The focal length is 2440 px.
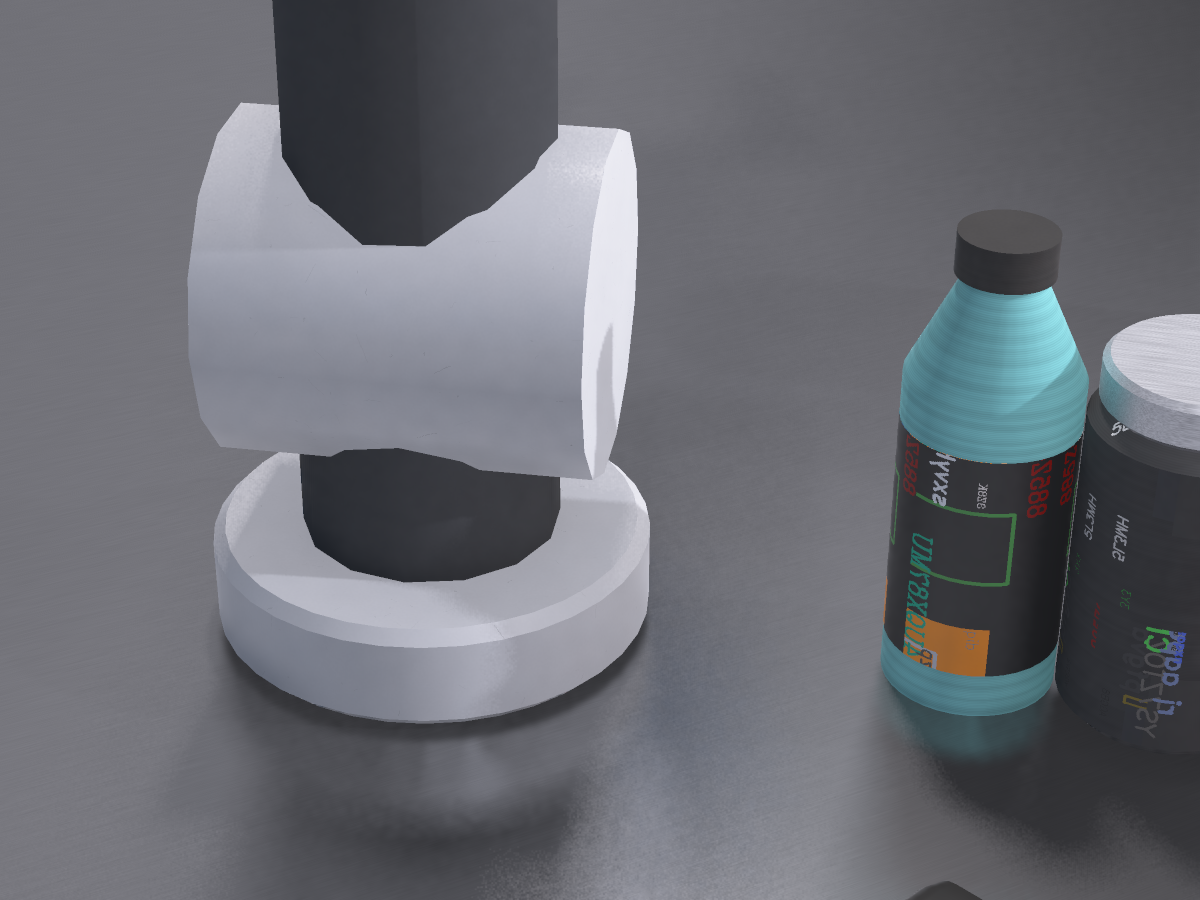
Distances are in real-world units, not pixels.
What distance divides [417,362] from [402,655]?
9.3 cm

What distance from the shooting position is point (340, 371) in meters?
0.70

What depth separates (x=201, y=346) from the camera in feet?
2.33

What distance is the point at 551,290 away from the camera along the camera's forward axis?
689 mm

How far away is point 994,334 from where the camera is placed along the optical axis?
0.70 metres

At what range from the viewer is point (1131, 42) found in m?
1.25

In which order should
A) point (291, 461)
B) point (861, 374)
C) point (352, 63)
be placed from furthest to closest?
1. point (861, 374)
2. point (291, 461)
3. point (352, 63)

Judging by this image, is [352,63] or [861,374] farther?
[861,374]

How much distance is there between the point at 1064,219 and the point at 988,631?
37.5 centimetres

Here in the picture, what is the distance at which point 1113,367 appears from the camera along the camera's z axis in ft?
2.29

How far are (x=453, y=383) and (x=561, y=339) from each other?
3.5cm

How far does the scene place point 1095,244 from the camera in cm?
104.7

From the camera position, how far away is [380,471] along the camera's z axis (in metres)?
0.74

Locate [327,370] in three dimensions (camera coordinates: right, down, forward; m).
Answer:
(-0.079, -0.023, 0.705)

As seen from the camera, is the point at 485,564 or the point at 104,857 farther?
the point at 485,564

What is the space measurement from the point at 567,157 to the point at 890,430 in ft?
0.81

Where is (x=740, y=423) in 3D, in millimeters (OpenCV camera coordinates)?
(52, -10, 911)

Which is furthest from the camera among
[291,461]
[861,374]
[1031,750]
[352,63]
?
[861,374]

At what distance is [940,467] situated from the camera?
2.349 ft

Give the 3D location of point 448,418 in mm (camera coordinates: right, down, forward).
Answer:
(-44, -9, 711)

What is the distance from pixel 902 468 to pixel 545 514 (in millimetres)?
115

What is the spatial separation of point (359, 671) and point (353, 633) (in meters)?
0.01

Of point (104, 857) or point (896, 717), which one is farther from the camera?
point (896, 717)
